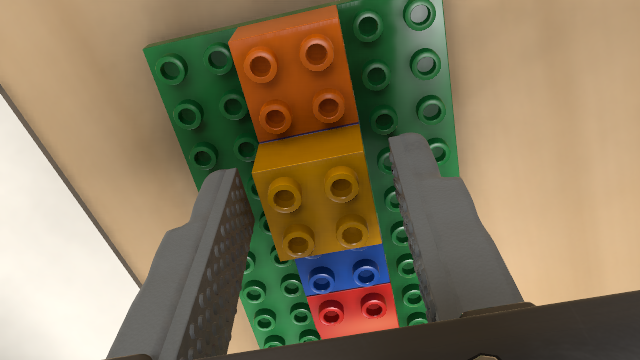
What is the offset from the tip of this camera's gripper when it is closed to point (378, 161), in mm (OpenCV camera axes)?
(21, -7, 22)

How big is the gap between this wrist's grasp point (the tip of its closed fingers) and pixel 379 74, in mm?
41

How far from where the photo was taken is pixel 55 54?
0.548ft

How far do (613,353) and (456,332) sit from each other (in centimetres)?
1.7

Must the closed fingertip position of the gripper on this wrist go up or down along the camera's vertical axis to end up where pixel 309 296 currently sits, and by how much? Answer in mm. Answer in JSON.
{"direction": "down", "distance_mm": 43}

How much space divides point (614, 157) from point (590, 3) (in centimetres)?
5.9

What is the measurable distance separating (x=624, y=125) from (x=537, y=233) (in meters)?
0.052

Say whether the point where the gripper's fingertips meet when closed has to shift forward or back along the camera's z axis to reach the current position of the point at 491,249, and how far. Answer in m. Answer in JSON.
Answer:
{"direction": "back", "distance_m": 0.060}

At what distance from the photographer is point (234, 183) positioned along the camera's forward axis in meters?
0.144

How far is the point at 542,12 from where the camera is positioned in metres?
0.160

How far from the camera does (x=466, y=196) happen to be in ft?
0.359

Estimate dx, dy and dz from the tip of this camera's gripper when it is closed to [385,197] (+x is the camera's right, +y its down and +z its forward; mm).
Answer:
(24, 6, 30)

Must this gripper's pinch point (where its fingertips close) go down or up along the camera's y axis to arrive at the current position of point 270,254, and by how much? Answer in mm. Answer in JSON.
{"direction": "down", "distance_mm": 29}

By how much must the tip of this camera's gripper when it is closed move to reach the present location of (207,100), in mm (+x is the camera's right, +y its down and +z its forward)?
(-37, -27, 15)

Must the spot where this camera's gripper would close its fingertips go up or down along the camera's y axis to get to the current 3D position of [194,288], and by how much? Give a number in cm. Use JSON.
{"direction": "down", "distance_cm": 2.2}

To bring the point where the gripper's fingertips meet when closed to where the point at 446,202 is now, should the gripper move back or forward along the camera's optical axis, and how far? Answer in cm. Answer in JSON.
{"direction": "back", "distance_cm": 4.4}

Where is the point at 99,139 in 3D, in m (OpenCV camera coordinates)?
(-0.081, -0.015, 0.182)

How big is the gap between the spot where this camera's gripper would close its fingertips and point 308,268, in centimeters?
4.1

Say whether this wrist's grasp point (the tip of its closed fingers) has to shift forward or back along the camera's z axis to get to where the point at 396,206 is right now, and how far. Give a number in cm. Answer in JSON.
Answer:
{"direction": "forward", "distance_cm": 3.2}

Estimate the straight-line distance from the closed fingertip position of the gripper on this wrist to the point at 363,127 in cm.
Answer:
3.1
